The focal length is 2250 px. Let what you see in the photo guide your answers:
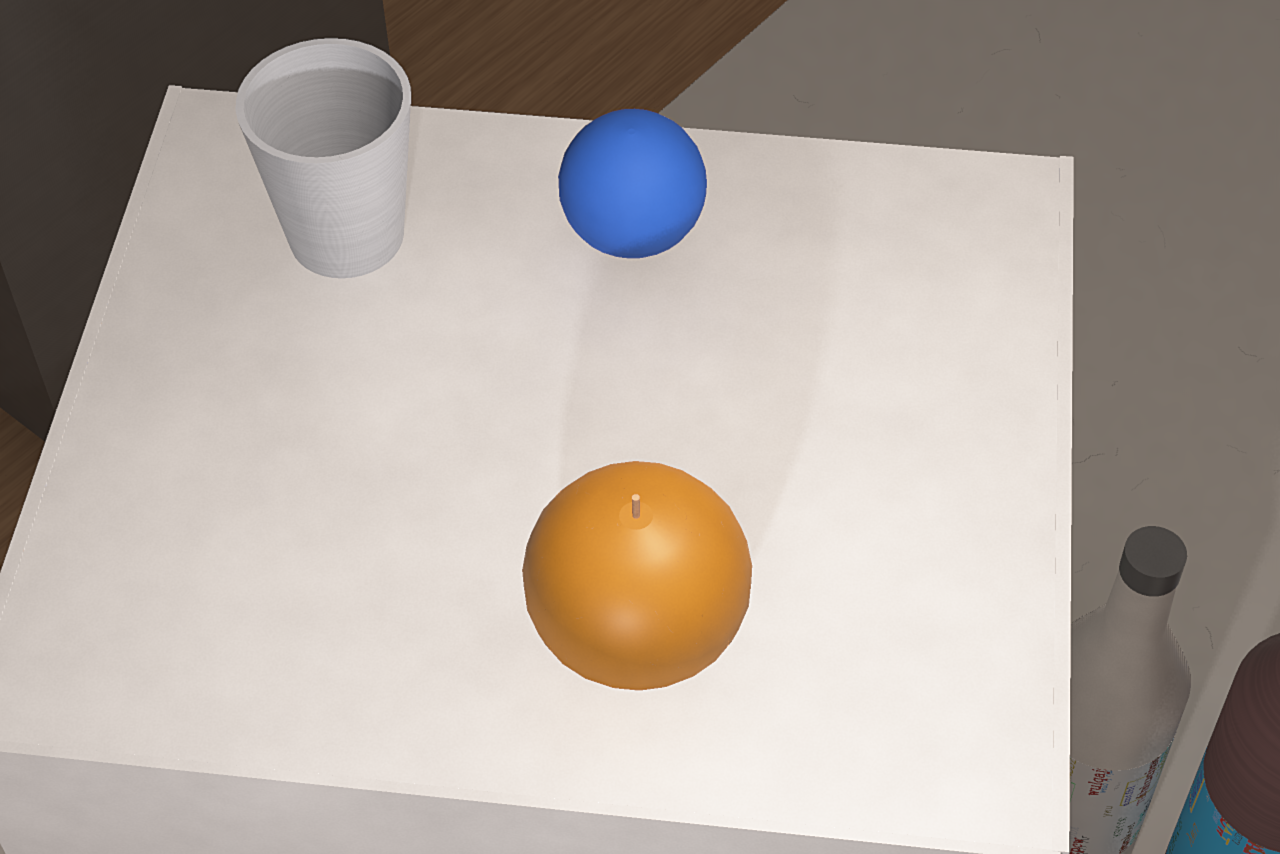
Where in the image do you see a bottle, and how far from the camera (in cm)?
[1125,695], 114.5 cm

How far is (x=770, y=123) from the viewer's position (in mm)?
1683

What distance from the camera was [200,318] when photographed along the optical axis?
873mm

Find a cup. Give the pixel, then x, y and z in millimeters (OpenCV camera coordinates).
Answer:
[327, 118], at (-122, -121, 880)

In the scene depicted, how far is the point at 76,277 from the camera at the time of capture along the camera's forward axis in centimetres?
234.1

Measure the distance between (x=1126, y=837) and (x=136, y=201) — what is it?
676mm

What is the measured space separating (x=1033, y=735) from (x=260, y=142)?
34.9 centimetres

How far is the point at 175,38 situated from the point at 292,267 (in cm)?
145.6

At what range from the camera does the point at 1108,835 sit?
1.249 metres

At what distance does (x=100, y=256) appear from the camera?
2.354 m

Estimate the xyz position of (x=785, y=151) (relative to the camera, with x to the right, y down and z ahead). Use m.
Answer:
(0.060, -0.113, 0.923)

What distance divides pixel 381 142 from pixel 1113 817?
627 millimetres

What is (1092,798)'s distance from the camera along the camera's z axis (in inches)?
47.78

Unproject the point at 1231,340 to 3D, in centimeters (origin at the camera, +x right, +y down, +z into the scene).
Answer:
(40.9, -6.0, 155.3)

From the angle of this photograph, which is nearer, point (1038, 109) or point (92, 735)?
point (92, 735)

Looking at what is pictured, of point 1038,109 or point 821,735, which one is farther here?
point 1038,109

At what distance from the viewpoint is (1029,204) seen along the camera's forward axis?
904 millimetres

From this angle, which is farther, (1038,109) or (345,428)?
(1038,109)

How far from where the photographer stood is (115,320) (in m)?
0.872
